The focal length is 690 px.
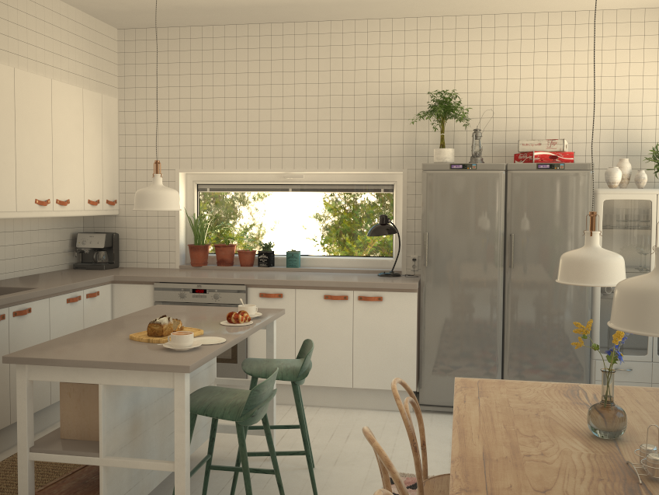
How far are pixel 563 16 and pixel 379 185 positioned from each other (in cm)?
185

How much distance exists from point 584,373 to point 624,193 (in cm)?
124

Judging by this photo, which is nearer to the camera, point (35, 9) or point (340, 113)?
point (35, 9)

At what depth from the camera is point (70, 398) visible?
293 centimetres

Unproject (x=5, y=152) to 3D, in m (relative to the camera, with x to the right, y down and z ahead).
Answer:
(-2.02, -0.59, 4.33)

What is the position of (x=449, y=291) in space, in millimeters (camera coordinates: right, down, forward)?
(830, 302, 4774)

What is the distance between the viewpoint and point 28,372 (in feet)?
9.24

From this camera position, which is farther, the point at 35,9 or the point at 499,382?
the point at 35,9

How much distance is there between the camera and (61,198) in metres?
4.94

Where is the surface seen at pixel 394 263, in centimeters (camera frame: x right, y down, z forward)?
(50, 12, 523)

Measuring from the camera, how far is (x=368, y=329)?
4.86m

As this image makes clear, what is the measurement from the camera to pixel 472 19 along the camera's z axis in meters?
5.13

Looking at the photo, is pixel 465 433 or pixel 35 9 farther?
pixel 35 9

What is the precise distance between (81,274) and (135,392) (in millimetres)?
2413

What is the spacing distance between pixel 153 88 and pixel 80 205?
1173mm

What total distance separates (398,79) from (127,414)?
11.0ft

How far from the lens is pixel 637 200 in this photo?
4.57 metres

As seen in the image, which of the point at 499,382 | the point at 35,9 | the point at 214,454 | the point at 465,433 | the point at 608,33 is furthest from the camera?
the point at 608,33

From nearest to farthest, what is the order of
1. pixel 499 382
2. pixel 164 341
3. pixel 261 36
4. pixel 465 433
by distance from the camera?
pixel 465 433
pixel 499 382
pixel 164 341
pixel 261 36

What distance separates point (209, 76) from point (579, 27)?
9.41 ft

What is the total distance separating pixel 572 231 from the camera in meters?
4.59

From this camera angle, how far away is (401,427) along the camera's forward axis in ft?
15.1

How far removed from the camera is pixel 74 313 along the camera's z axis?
4.73 metres
